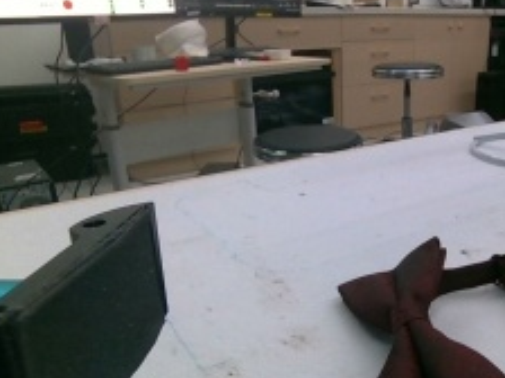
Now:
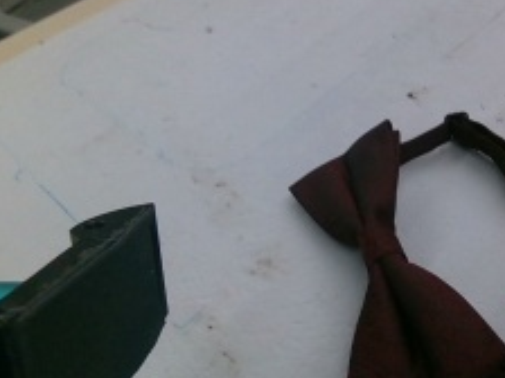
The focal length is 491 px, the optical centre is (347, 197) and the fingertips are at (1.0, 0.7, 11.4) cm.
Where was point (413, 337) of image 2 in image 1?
out of view
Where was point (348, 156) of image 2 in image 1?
[396, 266]
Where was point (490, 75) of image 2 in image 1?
out of view
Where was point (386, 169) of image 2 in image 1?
[428, 267]
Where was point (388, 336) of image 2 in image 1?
out of view
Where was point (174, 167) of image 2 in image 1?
[243, 265]
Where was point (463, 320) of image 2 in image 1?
[480, 368]
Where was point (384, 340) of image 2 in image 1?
out of view
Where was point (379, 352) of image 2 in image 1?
out of view
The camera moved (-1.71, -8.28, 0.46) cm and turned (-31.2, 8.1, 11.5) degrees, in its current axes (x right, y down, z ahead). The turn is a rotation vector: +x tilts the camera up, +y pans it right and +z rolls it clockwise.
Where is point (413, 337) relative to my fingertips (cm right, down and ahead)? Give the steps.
In image 1: out of view, so can't triangulate
Estimated depth ≈ 16.8 cm
Right of the camera = (x − centre x) × depth / focal length = (413 − 347) × 16.8 / 491 = 2.3 cm
Down from the camera = (y − centre y) × depth / focal length = (337 − 197) × 16.8 / 491 = 4.8 cm
Offset = (right, down, depth) − fingertips = (2.3, 4.8, 16.8) − (1.0, 0.7, 11.4) = (1.3, 4.1, 5.4) cm
Between the fingers? no
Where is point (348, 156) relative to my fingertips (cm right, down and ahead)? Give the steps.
In image 1: (396, 266)
Lens distortion: small
Without the rotation = (396, 266) rotated by (31.2, -8.1, -11.5) degrees = (311, -17)
Parallax in y = -17 − 156 = -173 px
Pixels from centre = -17 − 197 = -214 px
Depth = (focal length × move down − pixels from centre × move ahead) / parallax = (491 × (-8.28) − (-214) × 0.46) / (-173) = (-4065.48 − (-98.44)) / (-173) = -3967.04 / (-173) = 22.9 cm
Right of the camera = (x − centre x) × depth / focal length = (348 − 347) × 22.9 / 491 = 0.0 cm
Down from the camera = (y − centre y) × depth / focal length = (156 − 197) × 22.9 / 491 = -1.9 cm
Offset = (right, down, depth) − fingertips = (0.0, -1.9, 22.9) − (1.0, 0.7, 11.4) = (-1.0, -2.6, 11.5) cm
Between the fingers? no
